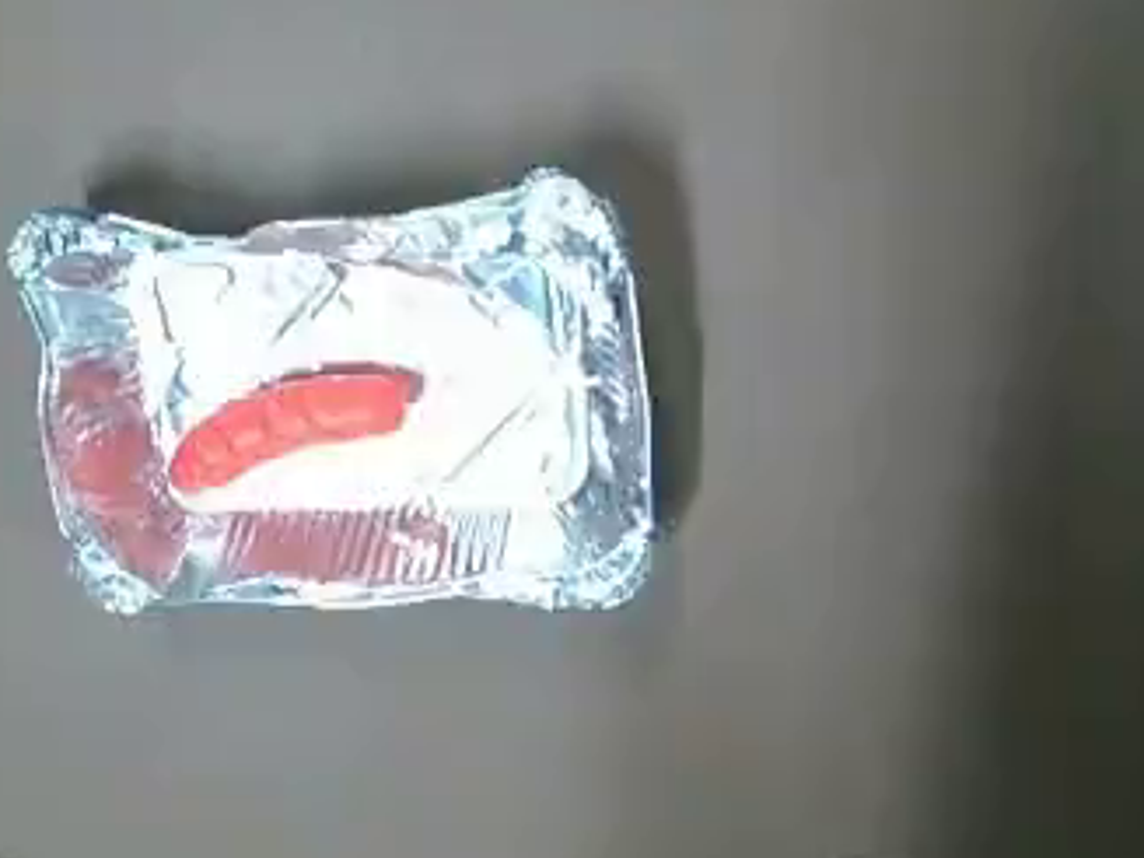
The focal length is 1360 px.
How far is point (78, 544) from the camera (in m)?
0.516
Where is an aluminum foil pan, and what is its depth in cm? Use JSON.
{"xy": [596, 541], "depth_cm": 50.1}
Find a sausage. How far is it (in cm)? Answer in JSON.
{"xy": [299, 425], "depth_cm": 52.3}
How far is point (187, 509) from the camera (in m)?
0.538
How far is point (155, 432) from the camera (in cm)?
53.4
